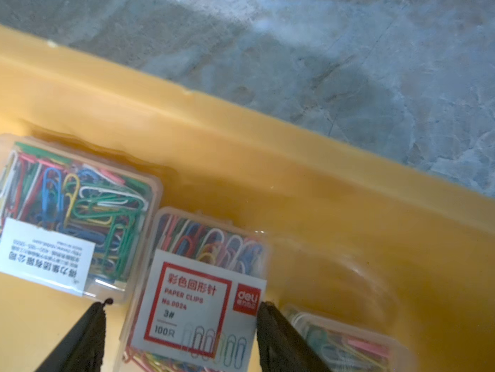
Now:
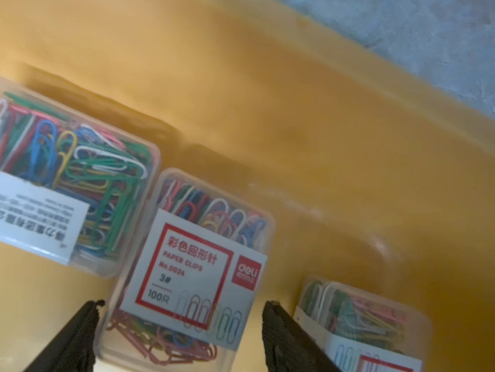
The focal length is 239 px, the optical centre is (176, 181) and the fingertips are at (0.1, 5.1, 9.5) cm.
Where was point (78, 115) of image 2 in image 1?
[79, 160]
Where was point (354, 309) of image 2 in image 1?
[331, 341]
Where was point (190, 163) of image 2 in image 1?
[186, 193]
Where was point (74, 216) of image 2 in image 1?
[83, 255]
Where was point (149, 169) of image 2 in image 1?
[148, 203]
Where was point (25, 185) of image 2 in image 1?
[39, 231]
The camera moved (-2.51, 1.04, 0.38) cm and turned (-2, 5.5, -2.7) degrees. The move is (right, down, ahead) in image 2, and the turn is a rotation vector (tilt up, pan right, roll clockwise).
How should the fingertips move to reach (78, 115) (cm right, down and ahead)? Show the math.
Same point in image 1: (79, 160)
Lens distortion: small
With the camera's turn undone = (79, 160) rotated by (2, -5.5, 2.7) degrees = (52, 145)
Parallax in y = 145 − 115 = 30 px
Pixels from centre = 145 − 181 = -36 px
Depth = (focal length × move down − pixels from centre × move ahead) ÷ parallax = (239 × 1.04 − (-36) × 0.38) ÷ 30 = (248.56 − (-13.68)) ÷ 30 = 262.24 ÷ 30 = 8.7 cm
Right of the camera ≈ -3.6 cm
Down from the camera ≈ -2.2 cm
From the fingertips = (right, down, depth) − fingertips = (-3.6, -2.2, 8.7) − (0.1, 5.1, 9.5) = (-3.7, -7.3, -0.8) cm
Is that point where the fingertips would close? no
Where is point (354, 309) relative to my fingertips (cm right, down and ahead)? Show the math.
Same point in image 1: (331, 341)
Lens distortion: small
With the camera's turn undone = (331, 341) rotated by (2, -5.5, 2.7) degrees = (291, 327)
Parallax in x = 291 − 354 = -63 px
Pixels from centre = 291 − 176 = 115 px
Depth = (focal length × move right − pixels from centre × move ahead) ÷ parallax = (239 × (-2.51) − 115 × 0.38) ÷ (-63) = (-599.89 − 43.7) ÷ (-63) = -643.59 ÷ (-63) = 10.2 cm
Right of the camera ≈ 7.6 cm
Down from the camera ≈ 5.1 cm
From the fingertips = (right, down, depth) − fingertips = (7.6, 5.1, 10.2) − (0.1, 5.1, 9.5) = (7.5, 0.0, 0.7) cm
Is that point where the fingertips would close? no
